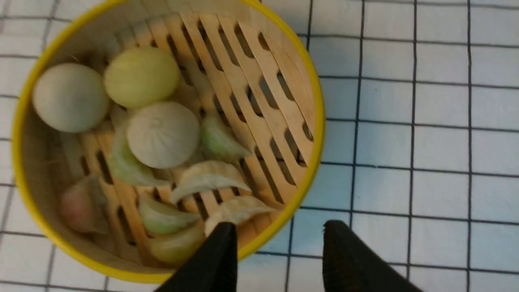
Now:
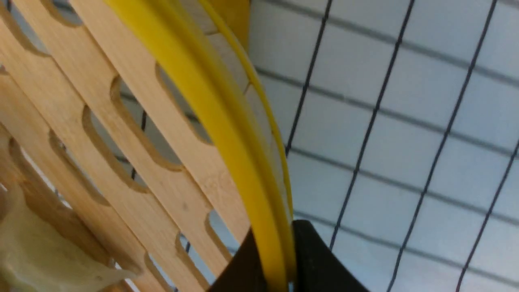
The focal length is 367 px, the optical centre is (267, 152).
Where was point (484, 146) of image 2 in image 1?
out of view
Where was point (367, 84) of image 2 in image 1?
out of view
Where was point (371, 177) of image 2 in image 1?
out of view
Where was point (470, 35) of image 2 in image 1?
out of view
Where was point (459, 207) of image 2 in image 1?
out of view
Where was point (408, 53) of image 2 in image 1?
out of view
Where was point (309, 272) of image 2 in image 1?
on the gripper
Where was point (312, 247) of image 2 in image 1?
on the gripper
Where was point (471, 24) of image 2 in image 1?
out of view
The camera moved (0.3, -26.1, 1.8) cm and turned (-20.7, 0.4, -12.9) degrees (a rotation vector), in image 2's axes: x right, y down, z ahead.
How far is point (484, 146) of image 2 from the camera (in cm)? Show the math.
In image 1: out of view, so can't triangulate
Estimated depth ≈ 24.3 cm
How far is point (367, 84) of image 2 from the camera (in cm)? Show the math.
In image 1: out of view, so can't triangulate
Estimated depth ≈ 23.6 cm
